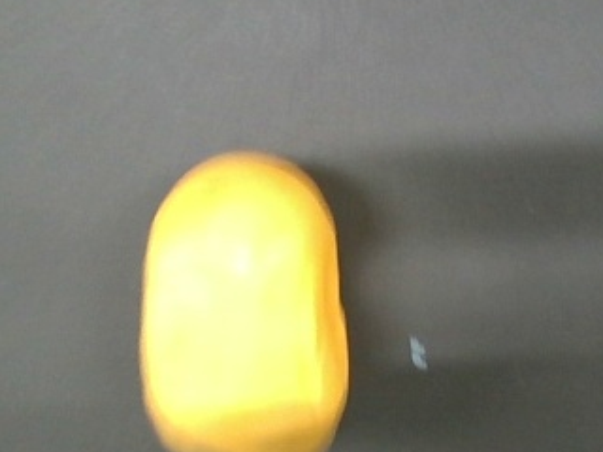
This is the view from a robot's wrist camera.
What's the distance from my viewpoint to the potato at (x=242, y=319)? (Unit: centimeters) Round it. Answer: It's 19 cm away.
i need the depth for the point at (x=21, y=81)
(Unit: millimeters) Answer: The depth is 235 mm.
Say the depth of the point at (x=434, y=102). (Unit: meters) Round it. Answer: It's about 0.22 m away.
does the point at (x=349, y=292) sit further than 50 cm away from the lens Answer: no
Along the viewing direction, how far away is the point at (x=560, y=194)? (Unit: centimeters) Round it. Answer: That's 22 cm.
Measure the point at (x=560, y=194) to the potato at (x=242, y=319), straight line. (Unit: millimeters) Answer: Approximately 105 mm.
